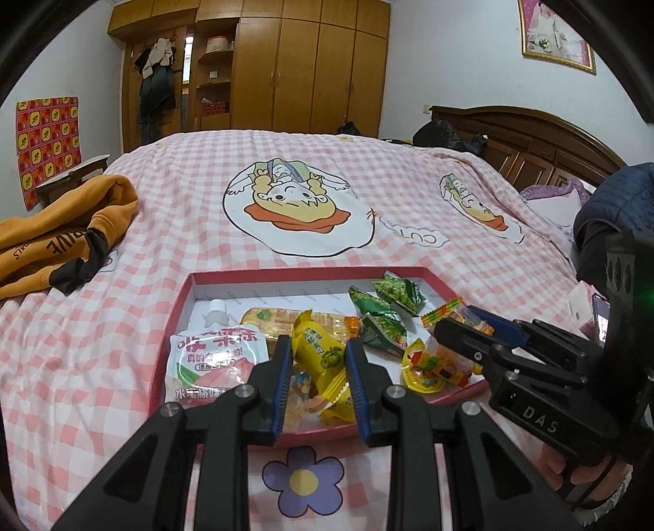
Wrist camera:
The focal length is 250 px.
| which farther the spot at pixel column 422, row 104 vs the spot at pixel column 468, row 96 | the spot at pixel column 422, row 104 |
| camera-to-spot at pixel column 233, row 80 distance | 177 cm |
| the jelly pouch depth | 14 cm |
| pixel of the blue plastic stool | not in this picture |
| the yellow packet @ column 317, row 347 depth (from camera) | 11 cm |
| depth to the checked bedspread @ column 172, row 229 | 33 cm |
